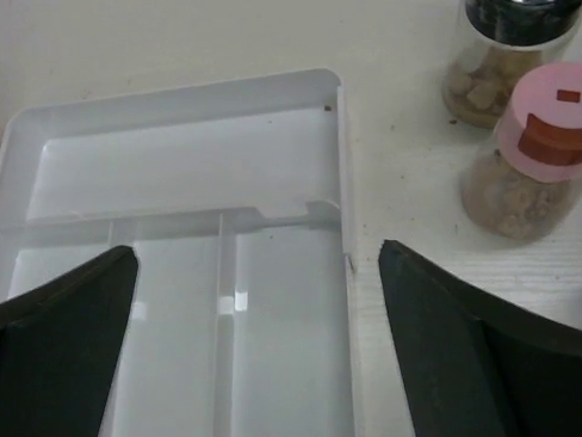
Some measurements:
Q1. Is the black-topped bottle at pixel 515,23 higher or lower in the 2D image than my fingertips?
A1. higher

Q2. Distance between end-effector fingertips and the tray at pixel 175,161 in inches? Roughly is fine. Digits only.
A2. 9

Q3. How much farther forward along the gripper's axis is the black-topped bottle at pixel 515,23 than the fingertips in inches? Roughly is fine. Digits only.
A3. 5

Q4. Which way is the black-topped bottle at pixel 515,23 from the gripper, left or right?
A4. right

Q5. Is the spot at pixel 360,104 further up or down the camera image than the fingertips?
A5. up

